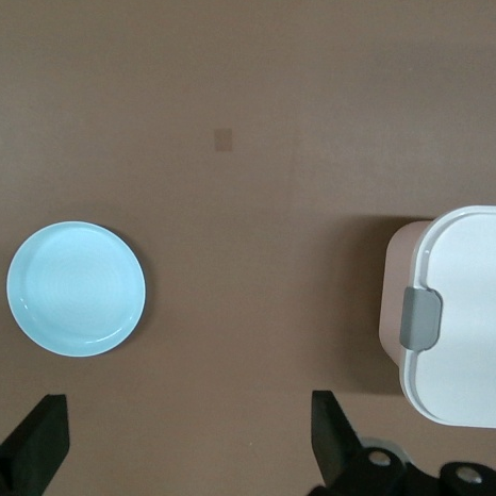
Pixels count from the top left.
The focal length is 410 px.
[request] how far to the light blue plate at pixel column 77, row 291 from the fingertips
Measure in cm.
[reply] 44.3
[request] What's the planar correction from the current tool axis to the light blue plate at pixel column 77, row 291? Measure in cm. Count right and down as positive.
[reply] -18.5, 3.6
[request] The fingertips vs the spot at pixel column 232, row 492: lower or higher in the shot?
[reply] higher
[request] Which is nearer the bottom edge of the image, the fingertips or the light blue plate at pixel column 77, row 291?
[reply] the fingertips
